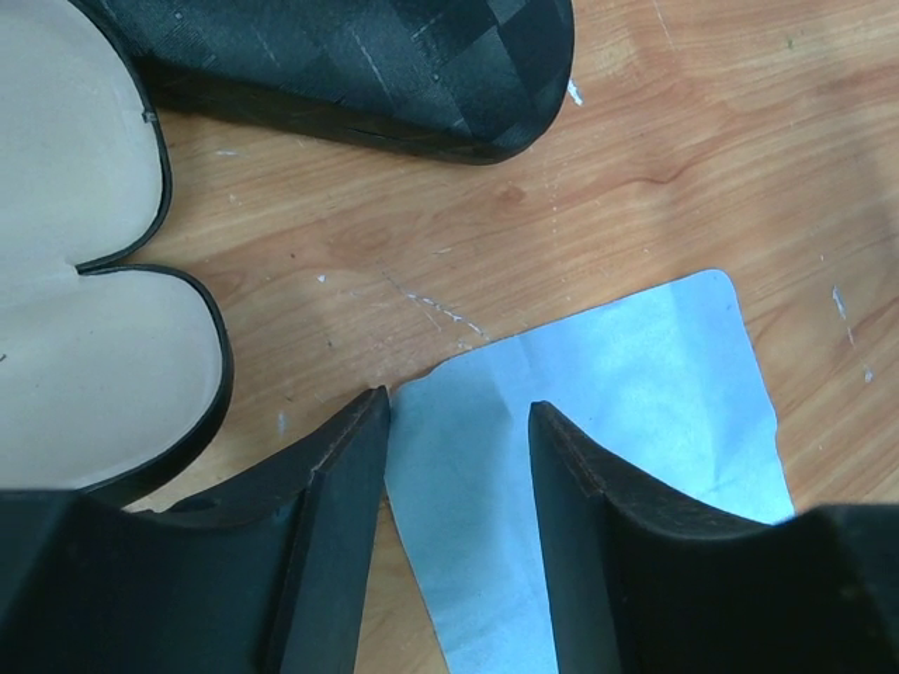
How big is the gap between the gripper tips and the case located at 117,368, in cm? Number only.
8.1
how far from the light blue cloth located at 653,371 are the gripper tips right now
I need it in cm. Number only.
7.5
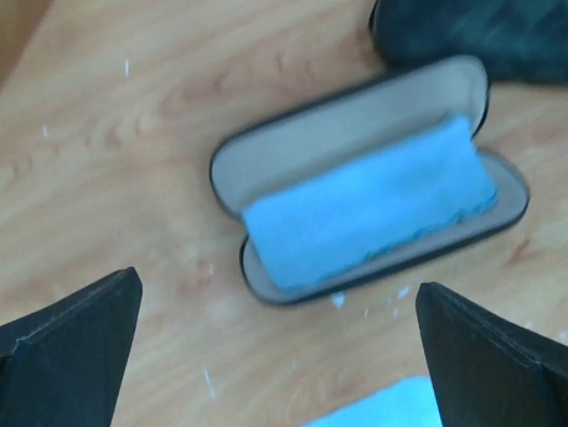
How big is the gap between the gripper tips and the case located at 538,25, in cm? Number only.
21.7
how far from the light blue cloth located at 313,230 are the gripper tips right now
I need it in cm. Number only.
13.5
